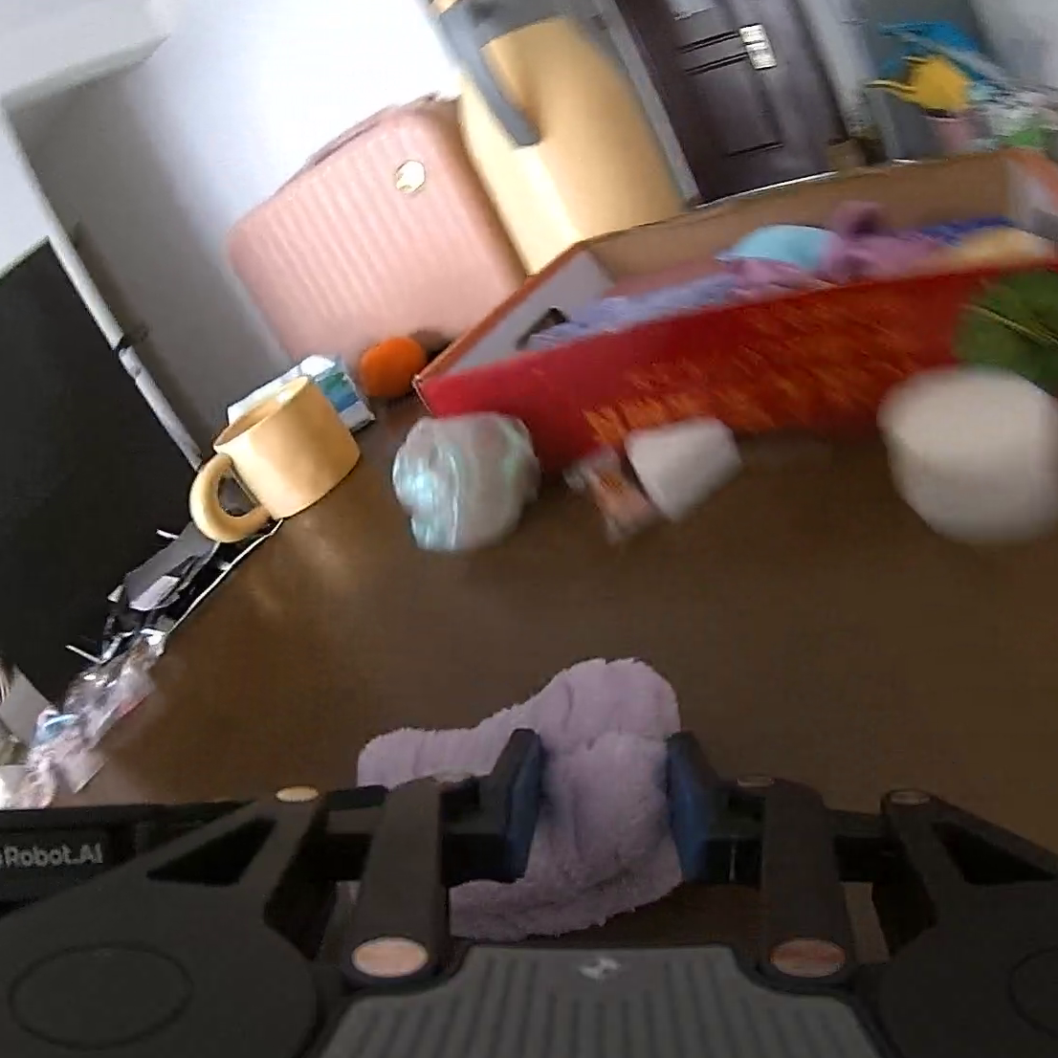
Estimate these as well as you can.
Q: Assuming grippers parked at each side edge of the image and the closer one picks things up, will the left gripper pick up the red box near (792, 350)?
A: No.
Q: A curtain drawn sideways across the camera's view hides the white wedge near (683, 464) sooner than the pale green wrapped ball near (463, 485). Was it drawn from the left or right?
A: Right.
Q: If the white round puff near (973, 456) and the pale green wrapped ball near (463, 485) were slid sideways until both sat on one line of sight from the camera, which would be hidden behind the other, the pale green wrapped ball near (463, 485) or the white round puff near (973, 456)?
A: The pale green wrapped ball.
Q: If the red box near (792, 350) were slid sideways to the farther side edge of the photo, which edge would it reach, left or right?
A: Left.
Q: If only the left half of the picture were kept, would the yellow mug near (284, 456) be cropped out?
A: No.
